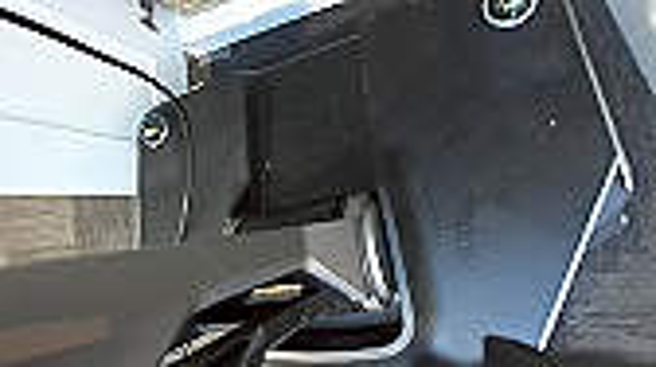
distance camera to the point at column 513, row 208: 36.2 cm
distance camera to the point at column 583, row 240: 33.1 cm
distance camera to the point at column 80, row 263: 11.2 cm
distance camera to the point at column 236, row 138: 52.6 cm
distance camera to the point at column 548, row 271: 34.1 cm
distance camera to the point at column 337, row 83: 51.6 cm
